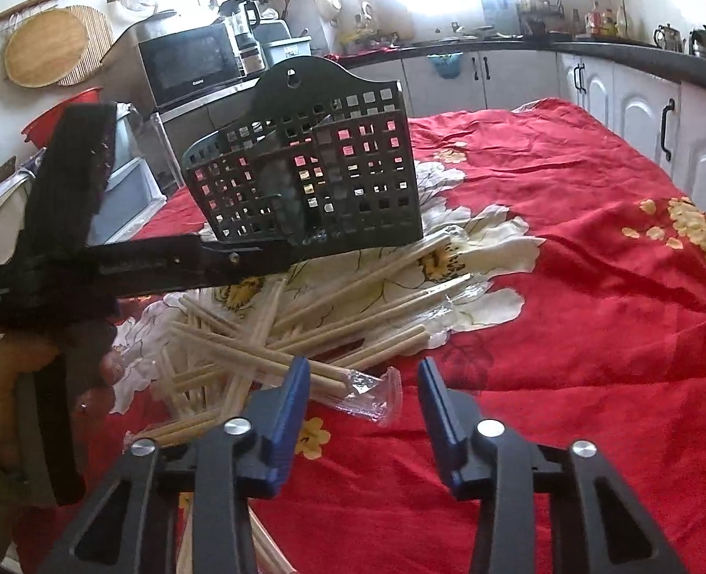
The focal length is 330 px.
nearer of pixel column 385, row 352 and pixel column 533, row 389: pixel column 533, row 389
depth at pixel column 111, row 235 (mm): 767
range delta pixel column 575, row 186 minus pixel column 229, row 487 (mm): 188
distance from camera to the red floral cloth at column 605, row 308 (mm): 149
